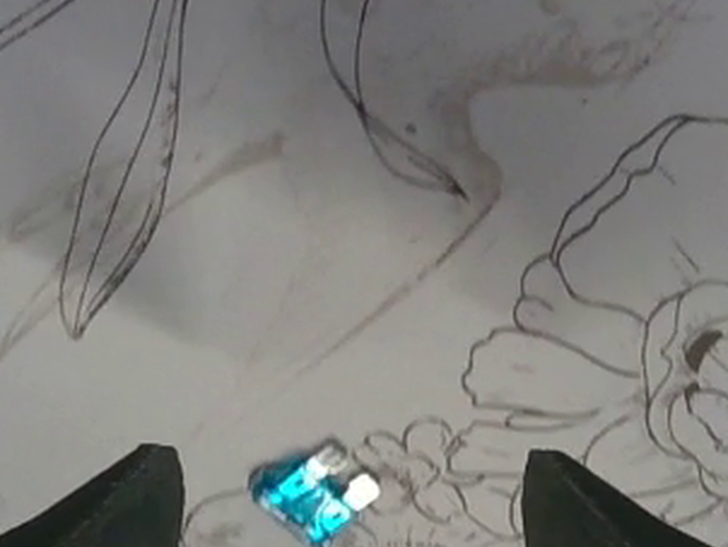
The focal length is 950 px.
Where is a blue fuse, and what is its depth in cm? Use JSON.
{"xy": [319, 492], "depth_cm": 18.5}
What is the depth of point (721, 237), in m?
0.161
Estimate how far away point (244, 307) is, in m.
0.165
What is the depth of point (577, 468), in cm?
13.1
